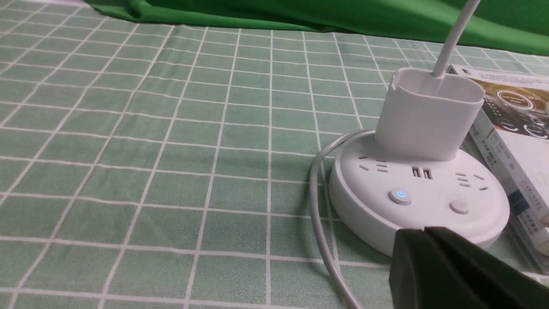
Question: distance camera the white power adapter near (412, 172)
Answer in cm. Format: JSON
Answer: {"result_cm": 31.1}

